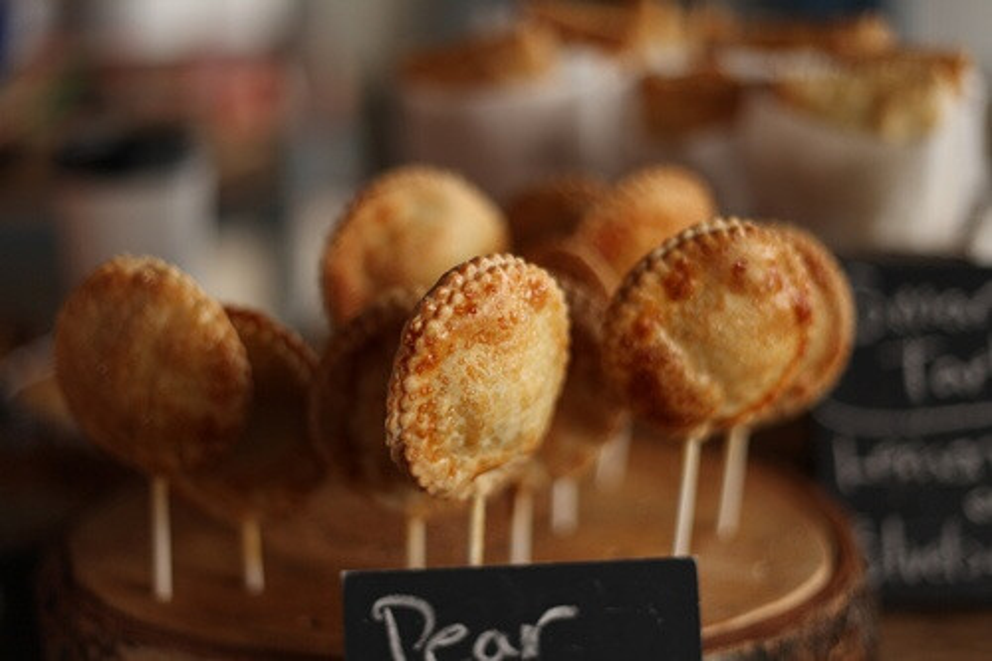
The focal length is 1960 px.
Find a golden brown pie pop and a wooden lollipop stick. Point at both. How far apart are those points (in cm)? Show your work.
Golden brown pie pop: pixel (151, 380), depth: about 64.6 cm
Wooden lollipop stick: pixel (161, 540), depth: about 69.5 cm
Gap in the image plane: about 5.9 cm
Depth gap = 69.5 - 64.6 = 4.9 cm
Total distance = sqrt(gap in the image plane^2 + depth gap^2) = sqrt(5.9^2 + 4.9^2) = 7.7 cm
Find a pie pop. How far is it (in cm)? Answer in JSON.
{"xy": [707, 338], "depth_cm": 64.2}
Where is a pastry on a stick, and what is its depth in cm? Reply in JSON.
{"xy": [479, 378], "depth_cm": 60.3}
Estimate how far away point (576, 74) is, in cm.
100.2
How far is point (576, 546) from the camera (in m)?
0.741
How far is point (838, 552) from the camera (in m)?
0.731
